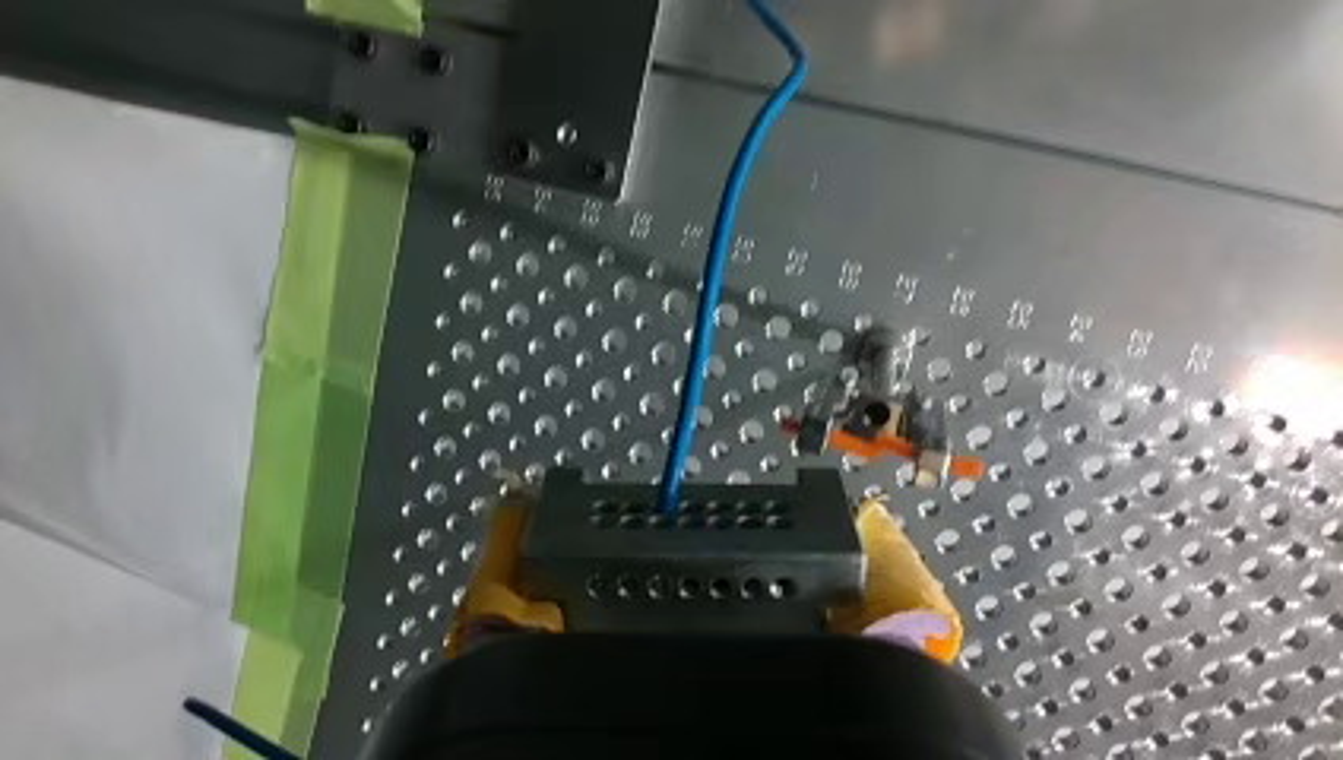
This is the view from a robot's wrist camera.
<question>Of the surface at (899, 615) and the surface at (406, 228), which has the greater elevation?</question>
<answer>surface at (899, 615)</answer>
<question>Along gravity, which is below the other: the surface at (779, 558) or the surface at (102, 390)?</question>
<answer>surface at (102, 390)</answer>
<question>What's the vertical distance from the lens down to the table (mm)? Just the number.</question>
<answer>351</answer>
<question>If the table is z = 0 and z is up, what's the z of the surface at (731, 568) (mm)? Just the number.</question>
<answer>242</answer>
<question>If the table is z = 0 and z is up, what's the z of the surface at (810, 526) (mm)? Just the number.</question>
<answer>235</answer>
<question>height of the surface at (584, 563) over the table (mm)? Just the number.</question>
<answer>245</answer>
